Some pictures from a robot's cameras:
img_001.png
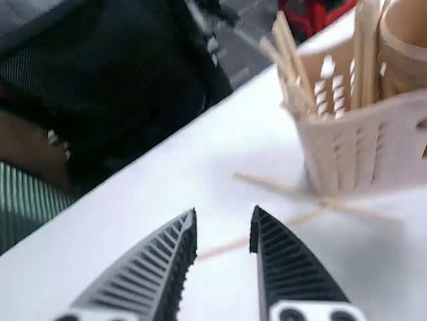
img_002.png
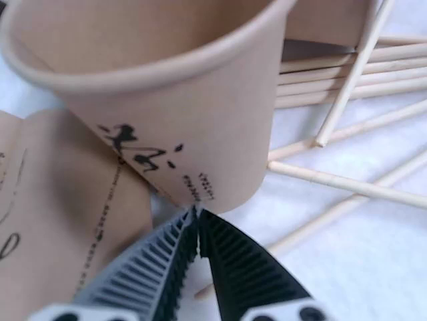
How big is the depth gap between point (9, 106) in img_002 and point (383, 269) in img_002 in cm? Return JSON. {"answer_cm": 6.1}
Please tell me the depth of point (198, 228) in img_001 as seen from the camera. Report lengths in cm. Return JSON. {"answer_cm": 37.7}
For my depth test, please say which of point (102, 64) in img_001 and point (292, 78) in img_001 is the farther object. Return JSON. {"answer": "point (102, 64) in img_001"}
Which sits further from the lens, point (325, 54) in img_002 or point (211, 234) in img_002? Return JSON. {"answer": "point (325, 54) in img_002"}
